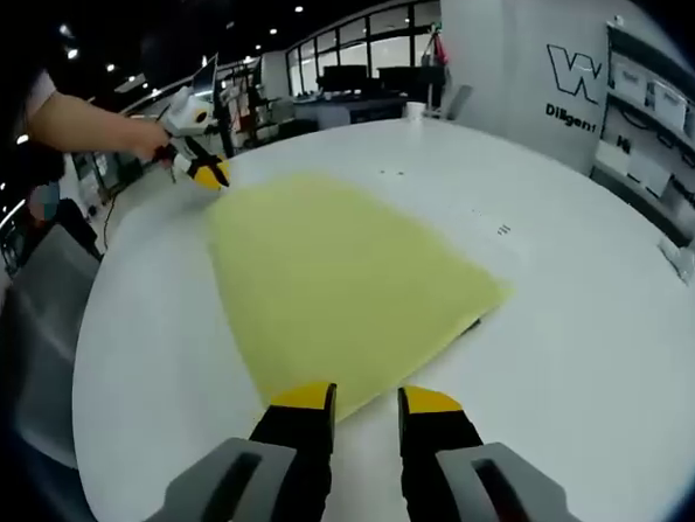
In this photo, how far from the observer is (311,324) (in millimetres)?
184

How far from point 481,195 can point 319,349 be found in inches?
12.63

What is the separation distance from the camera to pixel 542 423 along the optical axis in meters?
0.098

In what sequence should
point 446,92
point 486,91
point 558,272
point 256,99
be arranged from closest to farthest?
point 558,272, point 486,91, point 446,92, point 256,99

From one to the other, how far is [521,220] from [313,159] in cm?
42.0

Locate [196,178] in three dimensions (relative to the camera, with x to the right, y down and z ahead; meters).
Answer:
(-0.238, -0.132, 0.322)

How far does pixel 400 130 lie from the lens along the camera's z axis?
27.44 inches

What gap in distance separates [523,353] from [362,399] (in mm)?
125

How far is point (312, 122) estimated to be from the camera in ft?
7.773

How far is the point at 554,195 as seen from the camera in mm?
333

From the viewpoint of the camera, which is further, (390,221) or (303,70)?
(303,70)

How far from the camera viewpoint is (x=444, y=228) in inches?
10.53

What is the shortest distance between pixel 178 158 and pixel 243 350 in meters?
0.328

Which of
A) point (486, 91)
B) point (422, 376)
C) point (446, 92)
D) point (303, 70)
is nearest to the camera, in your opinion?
point (422, 376)

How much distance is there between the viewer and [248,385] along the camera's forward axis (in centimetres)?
14.9

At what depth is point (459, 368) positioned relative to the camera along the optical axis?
0.145 meters

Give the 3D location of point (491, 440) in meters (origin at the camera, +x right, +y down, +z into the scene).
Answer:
(0.086, 0.109, 0.101)

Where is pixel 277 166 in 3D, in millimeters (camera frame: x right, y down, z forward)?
(-155, -208, 501)

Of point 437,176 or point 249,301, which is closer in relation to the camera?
point 249,301

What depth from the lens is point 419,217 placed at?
28.7cm

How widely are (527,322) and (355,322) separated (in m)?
0.143

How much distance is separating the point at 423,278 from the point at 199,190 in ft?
1.700

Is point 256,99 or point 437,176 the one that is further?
point 256,99
